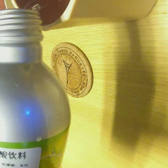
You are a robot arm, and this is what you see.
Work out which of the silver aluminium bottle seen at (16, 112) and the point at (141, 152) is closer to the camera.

silver aluminium bottle seen at (16, 112)

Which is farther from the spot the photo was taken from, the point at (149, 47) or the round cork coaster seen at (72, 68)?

round cork coaster seen at (72, 68)

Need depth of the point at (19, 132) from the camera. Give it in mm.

67

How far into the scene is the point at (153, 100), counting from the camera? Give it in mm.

163

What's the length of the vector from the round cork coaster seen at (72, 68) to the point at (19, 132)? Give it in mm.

183

